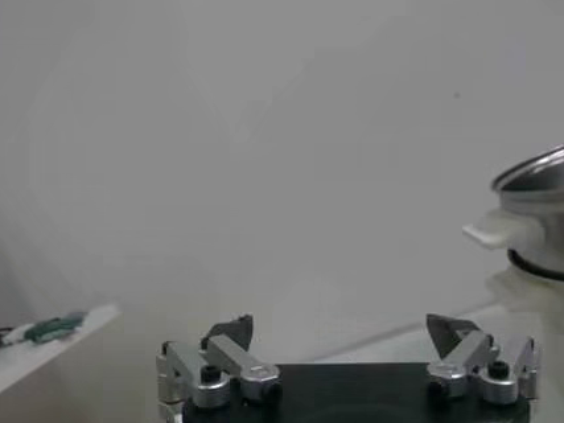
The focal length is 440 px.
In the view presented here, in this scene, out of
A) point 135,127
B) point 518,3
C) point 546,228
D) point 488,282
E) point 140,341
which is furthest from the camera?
point 140,341

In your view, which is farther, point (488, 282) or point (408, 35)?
point (408, 35)

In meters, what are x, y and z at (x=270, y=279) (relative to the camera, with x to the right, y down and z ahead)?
(-0.018, 0.113, 0.726)

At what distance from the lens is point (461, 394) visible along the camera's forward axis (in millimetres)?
151

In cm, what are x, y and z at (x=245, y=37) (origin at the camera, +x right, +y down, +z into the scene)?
(-5.5, -26.5, 68.0)

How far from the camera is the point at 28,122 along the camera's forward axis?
75.6 cm

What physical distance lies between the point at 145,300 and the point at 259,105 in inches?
15.12

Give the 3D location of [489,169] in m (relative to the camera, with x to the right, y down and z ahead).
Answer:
(0.317, -0.063, 0.644)

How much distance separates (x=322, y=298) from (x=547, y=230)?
439 millimetres

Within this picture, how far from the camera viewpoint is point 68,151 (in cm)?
75.2

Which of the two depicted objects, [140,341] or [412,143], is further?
[140,341]

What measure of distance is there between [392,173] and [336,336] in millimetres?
285

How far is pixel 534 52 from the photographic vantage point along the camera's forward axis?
0.611 m

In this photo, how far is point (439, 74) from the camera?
63.8 centimetres

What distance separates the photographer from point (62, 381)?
812 millimetres

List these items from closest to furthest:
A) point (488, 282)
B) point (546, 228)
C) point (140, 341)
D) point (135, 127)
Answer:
point (546, 228)
point (488, 282)
point (135, 127)
point (140, 341)

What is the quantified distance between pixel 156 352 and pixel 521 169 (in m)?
0.647

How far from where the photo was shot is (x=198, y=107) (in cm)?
70.6

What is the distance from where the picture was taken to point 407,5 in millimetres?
634

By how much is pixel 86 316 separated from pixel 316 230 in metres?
0.353

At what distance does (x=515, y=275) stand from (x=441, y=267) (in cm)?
30.4

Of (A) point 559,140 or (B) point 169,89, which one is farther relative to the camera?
(B) point 169,89

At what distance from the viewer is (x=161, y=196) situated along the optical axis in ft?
2.412
